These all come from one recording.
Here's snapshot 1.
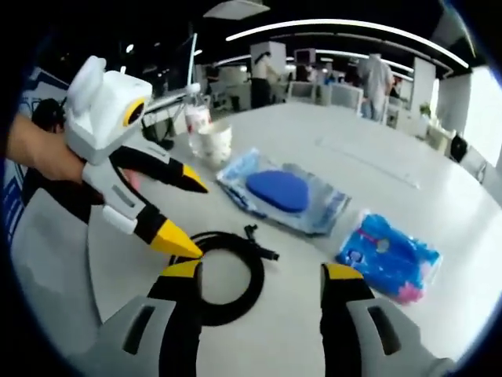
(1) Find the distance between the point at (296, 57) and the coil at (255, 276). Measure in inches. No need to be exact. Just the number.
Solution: 149
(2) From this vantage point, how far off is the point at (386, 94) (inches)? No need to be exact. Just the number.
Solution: 62
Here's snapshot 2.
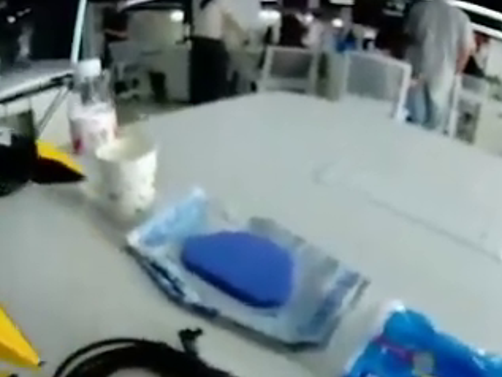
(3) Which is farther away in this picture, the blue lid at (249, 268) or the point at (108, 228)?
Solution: point at (108, 228)
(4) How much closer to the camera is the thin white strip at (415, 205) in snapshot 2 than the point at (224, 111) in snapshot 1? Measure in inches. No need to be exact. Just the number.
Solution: 137
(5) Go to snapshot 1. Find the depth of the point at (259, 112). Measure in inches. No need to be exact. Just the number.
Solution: 29
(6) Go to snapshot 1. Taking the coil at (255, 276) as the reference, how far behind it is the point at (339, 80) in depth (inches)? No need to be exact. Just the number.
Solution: 59
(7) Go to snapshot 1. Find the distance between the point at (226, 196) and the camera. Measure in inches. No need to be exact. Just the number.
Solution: 11
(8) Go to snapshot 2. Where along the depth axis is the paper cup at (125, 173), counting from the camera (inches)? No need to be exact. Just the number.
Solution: 12
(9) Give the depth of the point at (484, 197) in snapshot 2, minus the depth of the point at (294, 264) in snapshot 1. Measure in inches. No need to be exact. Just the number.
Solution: 13
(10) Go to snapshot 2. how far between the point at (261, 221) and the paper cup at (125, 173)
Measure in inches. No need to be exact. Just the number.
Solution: 6
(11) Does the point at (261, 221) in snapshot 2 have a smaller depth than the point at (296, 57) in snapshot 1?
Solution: yes
